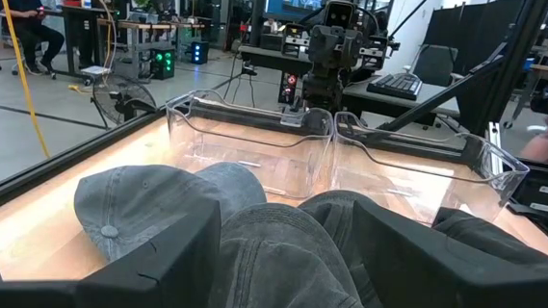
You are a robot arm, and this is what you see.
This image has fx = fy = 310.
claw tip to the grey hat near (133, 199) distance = 254 mm
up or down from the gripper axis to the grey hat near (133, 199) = down
